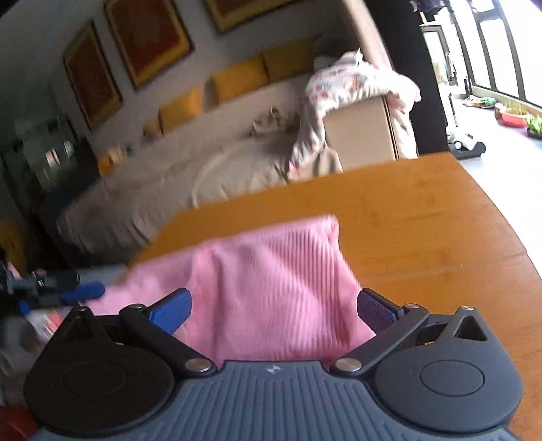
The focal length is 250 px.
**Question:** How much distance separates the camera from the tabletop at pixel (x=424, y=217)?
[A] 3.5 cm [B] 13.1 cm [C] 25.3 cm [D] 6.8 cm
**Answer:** [C] 25.3 cm

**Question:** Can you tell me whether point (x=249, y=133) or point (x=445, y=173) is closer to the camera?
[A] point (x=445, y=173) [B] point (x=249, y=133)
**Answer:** [A] point (x=445, y=173)

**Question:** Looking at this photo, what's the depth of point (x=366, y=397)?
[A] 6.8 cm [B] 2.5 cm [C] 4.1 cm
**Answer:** [C] 4.1 cm

